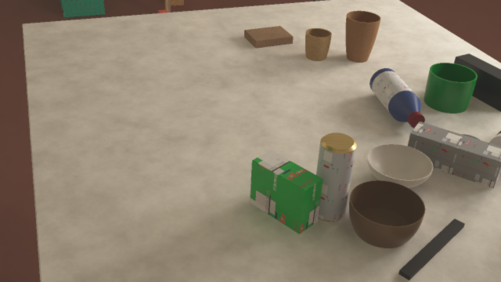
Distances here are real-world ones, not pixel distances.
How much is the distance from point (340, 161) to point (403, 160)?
0.237 meters.
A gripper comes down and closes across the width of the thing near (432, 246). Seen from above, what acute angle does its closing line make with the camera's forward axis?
46 degrees.
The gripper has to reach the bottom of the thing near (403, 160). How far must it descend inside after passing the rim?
0.035 meters.
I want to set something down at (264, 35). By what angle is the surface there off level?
1 degree.
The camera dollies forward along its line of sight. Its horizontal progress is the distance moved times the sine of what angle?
58 degrees.
